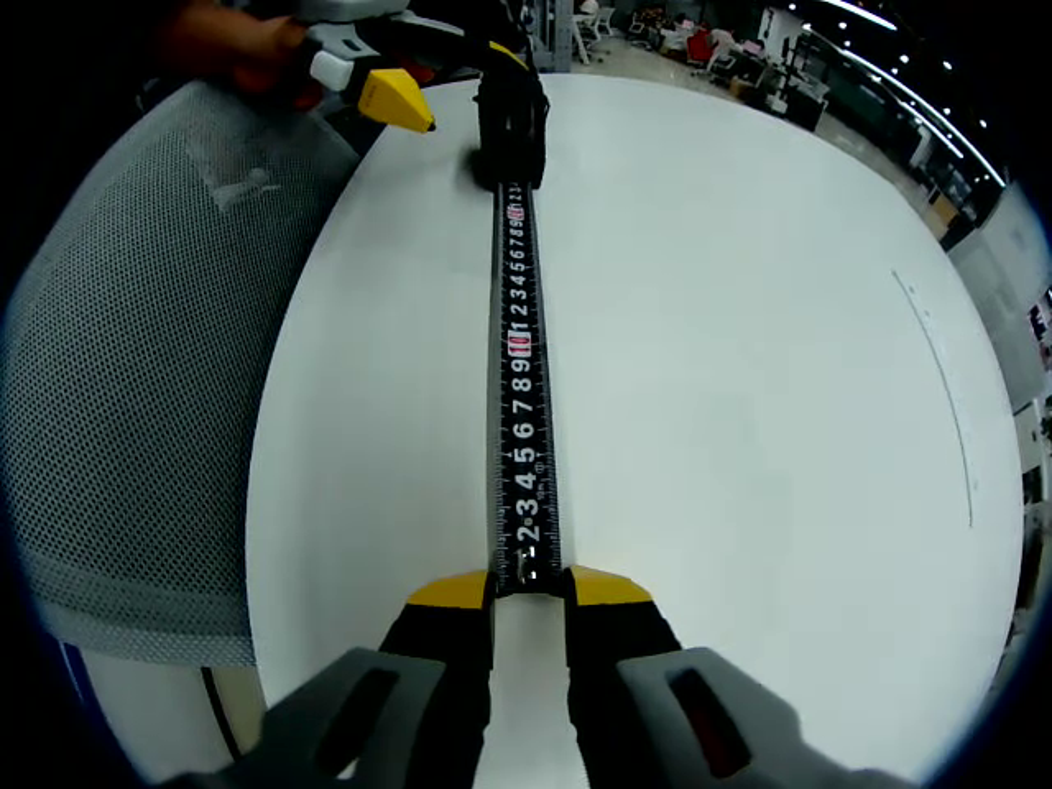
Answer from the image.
* **the tape measure seen at (528, 558) width:** 2 centimeters
* **camera range to the tape measure seen at (528, 558):** 12 centimeters
